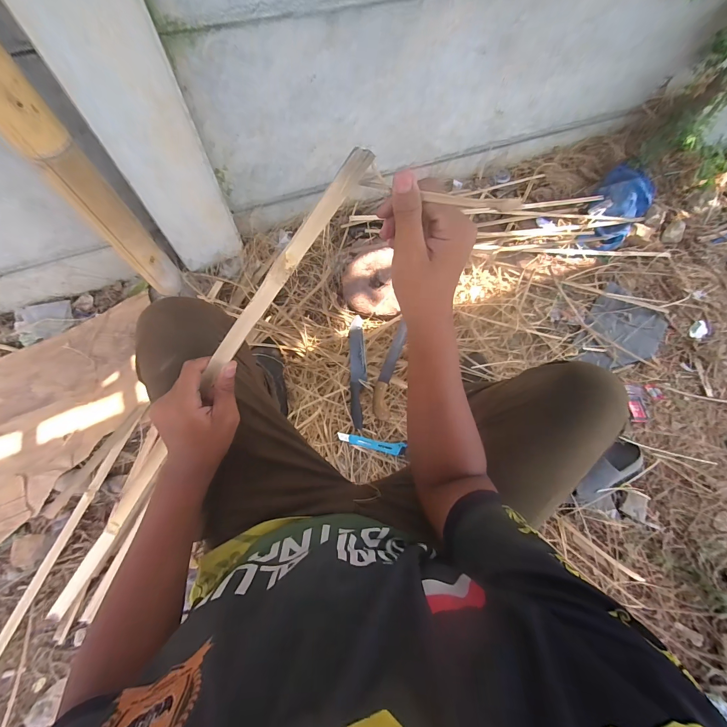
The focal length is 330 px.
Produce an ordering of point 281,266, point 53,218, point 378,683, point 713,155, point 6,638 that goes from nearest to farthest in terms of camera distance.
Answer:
1. point 378,683
2. point 281,266
3. point 6,638
4. point 53,218
5. point 713,155

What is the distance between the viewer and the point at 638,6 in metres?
0.83

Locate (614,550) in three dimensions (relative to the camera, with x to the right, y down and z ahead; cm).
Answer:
(54.4, 40.7, 71.5)

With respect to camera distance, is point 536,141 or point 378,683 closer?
point 378,683

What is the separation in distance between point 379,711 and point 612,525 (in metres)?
0.82

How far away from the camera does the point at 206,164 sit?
76.6cm

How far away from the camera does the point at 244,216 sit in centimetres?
100.6

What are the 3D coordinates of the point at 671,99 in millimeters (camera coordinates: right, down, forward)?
(985, -847, 1054)

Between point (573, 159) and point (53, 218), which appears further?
point (573, 159)

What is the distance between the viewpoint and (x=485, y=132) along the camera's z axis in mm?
1021

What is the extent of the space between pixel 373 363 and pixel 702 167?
1224 millimetres

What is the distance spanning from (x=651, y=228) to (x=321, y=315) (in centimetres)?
113.0

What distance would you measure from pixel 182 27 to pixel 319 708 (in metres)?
0.94

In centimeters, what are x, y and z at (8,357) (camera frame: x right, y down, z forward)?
(-99.6, -1.7, 92.4)

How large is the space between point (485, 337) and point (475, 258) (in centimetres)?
26.7

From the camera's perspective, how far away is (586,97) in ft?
3.39

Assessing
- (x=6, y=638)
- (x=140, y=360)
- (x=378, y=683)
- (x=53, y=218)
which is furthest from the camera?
(x=53, y=218)

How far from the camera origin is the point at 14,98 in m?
0.51

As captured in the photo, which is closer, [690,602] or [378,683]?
[378,683]

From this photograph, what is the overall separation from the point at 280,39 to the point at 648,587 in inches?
53.05

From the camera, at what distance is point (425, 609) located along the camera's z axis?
21.0 centimetres

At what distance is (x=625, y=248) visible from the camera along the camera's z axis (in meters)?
1.09

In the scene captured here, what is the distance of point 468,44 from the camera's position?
2.535ft
